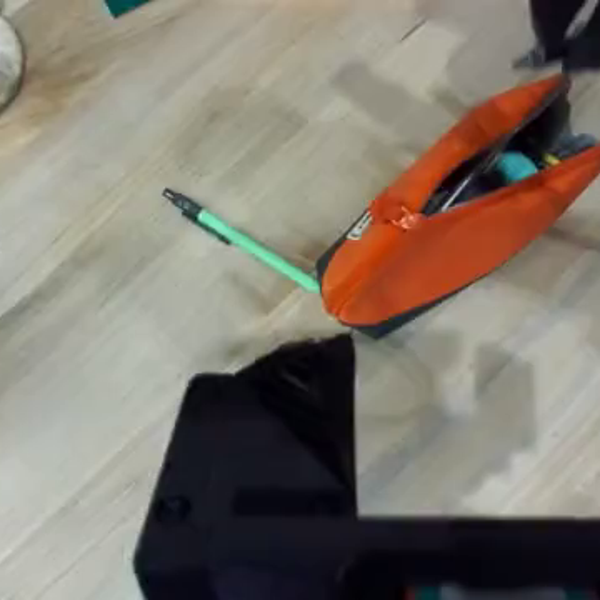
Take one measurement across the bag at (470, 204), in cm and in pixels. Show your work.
True size ≈ 23.5 cm
Edges: (343, 322), (569, 114)
Size in the image = √((569 − 343)² + (322 − 114)²) = 307 px
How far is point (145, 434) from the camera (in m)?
0.452
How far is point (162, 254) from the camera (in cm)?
46.9
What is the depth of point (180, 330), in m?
0.462
